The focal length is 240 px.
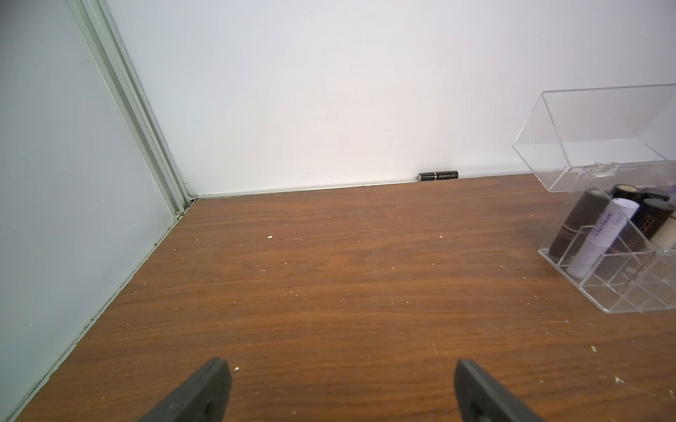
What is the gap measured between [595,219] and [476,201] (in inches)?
6.58

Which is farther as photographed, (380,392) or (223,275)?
(223,275)

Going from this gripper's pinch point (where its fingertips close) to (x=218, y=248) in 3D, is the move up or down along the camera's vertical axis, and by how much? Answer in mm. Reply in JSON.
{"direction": "up", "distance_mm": 25}

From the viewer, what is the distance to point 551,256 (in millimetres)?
286

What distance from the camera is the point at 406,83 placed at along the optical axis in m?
0.408

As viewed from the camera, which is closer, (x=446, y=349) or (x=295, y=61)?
(x=446, y=349)

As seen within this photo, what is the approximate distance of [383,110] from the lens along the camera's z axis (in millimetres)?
430

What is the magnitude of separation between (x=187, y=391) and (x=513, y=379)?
0.223 meters

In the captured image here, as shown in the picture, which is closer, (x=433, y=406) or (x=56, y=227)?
(x=433, y=406)

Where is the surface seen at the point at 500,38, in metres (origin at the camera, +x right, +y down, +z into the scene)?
(0.259, -0.286, 0.380)

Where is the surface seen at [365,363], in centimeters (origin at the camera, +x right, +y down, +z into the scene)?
(2.3, 10.6, 20.1)

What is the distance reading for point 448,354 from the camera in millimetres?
203

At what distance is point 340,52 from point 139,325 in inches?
17.13

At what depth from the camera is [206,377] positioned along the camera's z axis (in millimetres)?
80

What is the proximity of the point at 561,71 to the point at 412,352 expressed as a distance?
0.517 m

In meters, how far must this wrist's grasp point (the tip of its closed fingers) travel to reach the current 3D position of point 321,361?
0.123

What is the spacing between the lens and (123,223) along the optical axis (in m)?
0.353

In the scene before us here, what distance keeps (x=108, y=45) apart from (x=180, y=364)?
1.377 ft

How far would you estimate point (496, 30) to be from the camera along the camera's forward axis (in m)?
0.373

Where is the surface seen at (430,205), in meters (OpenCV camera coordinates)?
(0.154, -0.037, 0.397)

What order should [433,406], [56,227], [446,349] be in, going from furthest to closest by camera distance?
[56,227] > [446,349] > [433,406]

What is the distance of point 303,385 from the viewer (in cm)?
19.0

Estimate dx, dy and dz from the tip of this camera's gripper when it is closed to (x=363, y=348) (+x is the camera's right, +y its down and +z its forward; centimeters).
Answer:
(2.2, 4.9, 11.6)

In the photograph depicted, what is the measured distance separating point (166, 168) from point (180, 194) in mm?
49

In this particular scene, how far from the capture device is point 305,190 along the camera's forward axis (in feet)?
1.523

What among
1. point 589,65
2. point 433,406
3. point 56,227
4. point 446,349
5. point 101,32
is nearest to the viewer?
point 433,406

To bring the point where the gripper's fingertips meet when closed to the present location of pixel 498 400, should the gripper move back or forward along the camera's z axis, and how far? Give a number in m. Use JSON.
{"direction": "back", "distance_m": 0.027}
